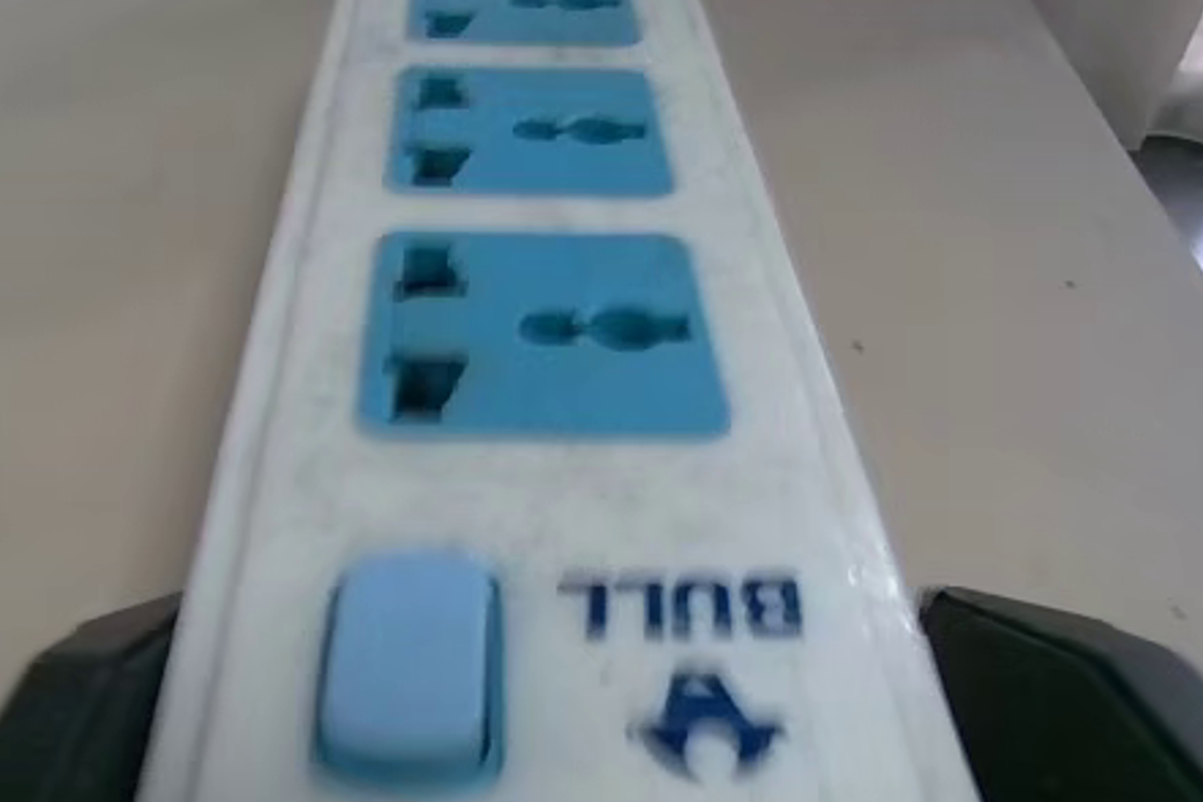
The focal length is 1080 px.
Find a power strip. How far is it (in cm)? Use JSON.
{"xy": [557, 767], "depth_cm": 6.8}
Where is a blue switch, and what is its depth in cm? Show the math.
Pixel: (410, 694)
Edge pixels: (323, 672), (500, 672)
Apparent size = 500 - 323 = 177 px
True size ~ 1.2 cm
Depth = focal length * true size / apparent size = 1080 * 1.2 / 177 = 7.3 cm
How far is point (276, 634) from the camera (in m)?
0.075
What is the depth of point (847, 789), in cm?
6.7
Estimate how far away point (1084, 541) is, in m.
0.125
